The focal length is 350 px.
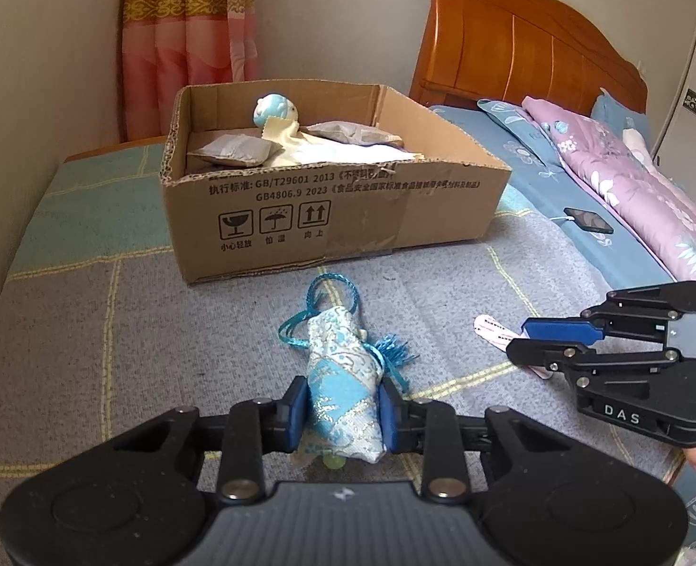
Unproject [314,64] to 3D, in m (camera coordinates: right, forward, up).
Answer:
(-0.111, 1.026, 0.738)

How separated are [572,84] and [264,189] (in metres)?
1.675

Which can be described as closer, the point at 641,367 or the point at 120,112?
the point at 641,367

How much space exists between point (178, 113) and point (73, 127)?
26.8 centimetres

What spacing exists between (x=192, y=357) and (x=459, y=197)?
20.8cm

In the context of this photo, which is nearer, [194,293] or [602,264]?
[194,293]

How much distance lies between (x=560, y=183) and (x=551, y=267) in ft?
2.242

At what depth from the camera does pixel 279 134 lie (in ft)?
1.141

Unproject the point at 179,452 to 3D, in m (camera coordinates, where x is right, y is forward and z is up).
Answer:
(-0.039, 0.067, -0.038)

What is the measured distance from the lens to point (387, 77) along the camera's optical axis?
1144 millimetres

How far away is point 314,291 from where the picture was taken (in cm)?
22.5

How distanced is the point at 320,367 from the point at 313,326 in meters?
0.027

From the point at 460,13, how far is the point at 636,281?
39.10 inches

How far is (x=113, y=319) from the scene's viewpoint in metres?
0.182

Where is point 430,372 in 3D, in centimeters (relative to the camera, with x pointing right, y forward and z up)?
(4.8, 19.6, -5.1)

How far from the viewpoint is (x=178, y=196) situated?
16.4cm

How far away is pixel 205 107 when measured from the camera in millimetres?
337

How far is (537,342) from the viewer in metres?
0.190

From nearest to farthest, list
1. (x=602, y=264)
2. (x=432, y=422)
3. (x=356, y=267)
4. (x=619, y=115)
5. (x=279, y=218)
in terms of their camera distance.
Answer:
(x=432, y=422) → (x=279, y=218) → (x=356, y=267) → (x=602, y=264) → (x=619, y=115)

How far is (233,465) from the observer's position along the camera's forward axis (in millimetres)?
65

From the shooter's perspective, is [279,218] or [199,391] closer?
[199,391]

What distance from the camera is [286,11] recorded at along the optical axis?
0.860 meters

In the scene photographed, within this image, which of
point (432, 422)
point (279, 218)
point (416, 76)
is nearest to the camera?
point (432, 422)
